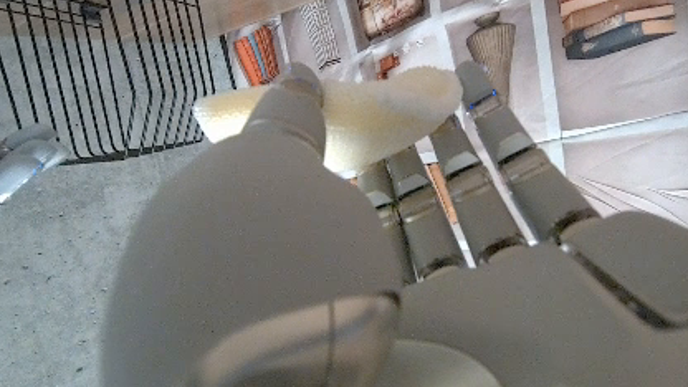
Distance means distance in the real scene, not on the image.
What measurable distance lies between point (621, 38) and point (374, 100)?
470 millimetres

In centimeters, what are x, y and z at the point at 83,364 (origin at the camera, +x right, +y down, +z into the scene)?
(-48.8, 29.9, 79.5)

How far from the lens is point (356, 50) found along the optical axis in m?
0.694

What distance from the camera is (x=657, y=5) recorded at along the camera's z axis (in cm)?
38.2

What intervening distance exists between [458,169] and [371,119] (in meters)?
0.033

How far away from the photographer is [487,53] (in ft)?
1.737

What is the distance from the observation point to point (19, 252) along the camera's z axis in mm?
729

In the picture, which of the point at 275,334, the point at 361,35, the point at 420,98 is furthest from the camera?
the point at 361,35

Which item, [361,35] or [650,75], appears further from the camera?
[361,35]

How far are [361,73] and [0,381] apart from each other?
78.3 cm

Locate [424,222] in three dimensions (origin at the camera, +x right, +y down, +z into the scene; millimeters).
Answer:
(26, 9, 116)

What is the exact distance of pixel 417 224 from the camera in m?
0.117

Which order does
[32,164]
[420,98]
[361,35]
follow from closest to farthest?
[420,98], [32,164], [361,35]

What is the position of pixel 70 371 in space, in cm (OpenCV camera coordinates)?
(-50.2, 30.4, 78.2)

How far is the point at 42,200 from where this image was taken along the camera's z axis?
2.454 feet

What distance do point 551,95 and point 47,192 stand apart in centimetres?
87.6

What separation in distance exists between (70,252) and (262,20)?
56.2 cm

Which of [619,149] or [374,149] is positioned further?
[619,149]

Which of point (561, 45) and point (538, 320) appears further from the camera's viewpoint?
point (561, 45)

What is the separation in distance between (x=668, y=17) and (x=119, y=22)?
82.5 cm

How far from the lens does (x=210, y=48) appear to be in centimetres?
97.6

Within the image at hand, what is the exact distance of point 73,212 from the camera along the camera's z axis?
0.779 m

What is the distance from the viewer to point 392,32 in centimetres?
62.7
